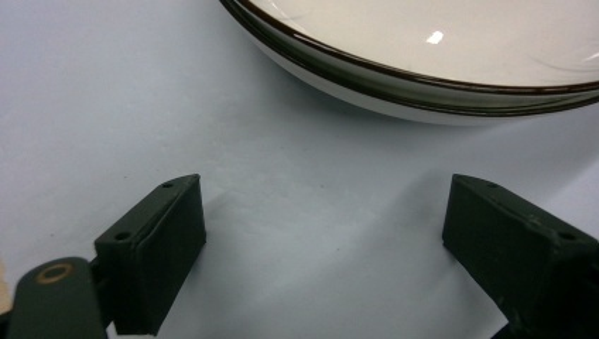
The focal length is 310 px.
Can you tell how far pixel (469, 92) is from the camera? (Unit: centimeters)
7.2 cm.

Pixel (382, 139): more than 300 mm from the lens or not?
No.

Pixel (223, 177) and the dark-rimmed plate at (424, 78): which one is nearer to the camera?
The dark-rimmed plate at (424, 78).

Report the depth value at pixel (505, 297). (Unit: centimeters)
6.5 cm.

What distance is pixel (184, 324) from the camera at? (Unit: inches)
3.6 in.

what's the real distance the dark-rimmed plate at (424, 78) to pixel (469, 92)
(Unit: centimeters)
1.1 cm.

